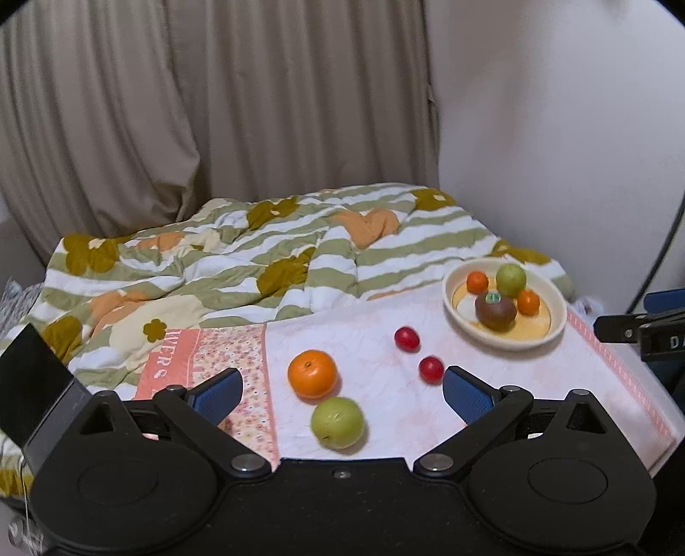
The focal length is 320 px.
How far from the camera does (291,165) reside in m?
1.414

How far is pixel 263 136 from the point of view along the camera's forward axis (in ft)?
4.208

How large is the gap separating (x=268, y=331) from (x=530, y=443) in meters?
0.444

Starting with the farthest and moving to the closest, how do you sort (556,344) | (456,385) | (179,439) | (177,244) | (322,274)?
1. (177,244)
2. (322,274)
3. (556,344)
4. (456,385)
5. (179,439)

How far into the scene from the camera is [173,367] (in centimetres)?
41.0

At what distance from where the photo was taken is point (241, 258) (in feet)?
3.192

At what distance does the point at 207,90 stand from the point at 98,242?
74.5cm

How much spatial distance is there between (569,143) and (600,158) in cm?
12.1

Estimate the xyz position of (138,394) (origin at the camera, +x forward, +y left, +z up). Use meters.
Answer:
(0.362, 0.282, -0.132)

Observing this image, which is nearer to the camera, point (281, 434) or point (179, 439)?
point (179, 439)

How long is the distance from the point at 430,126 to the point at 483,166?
379 millimetres

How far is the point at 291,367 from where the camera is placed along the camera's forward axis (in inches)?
14.09

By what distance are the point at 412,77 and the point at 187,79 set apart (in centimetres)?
101.6

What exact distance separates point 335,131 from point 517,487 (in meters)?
1.538

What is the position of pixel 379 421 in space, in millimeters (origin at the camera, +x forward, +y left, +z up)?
(337, -41, -137)

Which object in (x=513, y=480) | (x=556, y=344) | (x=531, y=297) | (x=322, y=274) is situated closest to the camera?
(x=513, y=480)

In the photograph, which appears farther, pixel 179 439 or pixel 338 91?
pixel 338 91

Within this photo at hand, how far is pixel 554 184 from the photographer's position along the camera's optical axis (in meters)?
0.807

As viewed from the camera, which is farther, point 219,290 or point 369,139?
point 369,139

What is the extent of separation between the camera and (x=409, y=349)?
16.01 inches

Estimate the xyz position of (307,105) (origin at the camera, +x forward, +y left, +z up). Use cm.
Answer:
(122.5, 15.7, 85.2)

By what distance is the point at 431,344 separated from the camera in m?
0.420

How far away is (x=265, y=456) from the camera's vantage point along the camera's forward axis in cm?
30.9
